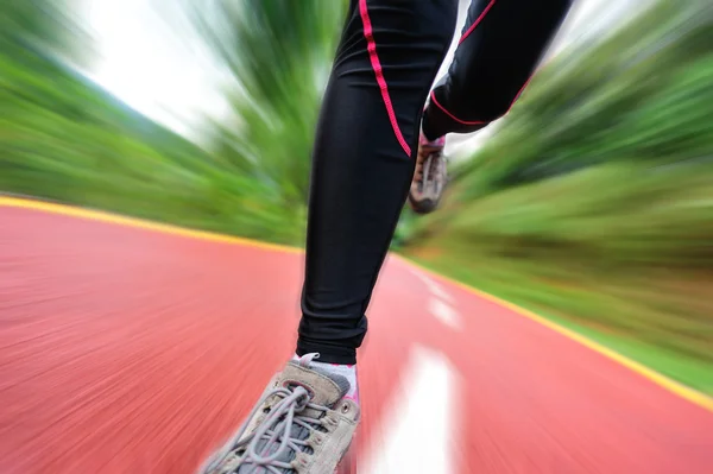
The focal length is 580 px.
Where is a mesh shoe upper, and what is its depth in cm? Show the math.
Position in the image: (428, 176)
Endpoints: (422, 212), (434, 140)
Apparent span = sqrt((434 - 422)^2 + (212 - 140)^2) = 73 px
True span ≈ 17.0 cm
Depth = focal length * true span / apparent span = 580 * 17.0 / 73 = 135.1 cm
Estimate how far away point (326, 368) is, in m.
0.68
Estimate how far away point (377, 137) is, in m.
0.67
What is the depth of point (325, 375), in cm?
66.7
